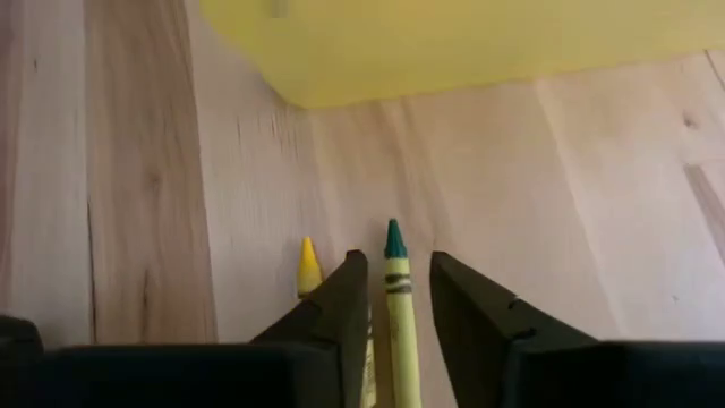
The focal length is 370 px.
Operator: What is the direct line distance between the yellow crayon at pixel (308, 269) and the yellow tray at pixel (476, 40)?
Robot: 9 cm
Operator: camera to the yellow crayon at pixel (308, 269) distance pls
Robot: 13 cm
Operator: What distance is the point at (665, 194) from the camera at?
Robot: 13 cm
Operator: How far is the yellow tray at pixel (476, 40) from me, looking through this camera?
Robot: 11 cm
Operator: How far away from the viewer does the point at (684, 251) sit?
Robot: 13 cm
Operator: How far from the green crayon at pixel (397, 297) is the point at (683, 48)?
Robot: 15 cm
